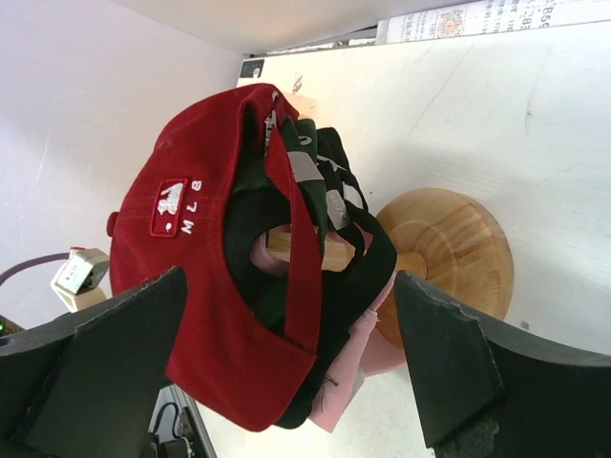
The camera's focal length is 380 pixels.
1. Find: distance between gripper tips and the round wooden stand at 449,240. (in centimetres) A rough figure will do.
20
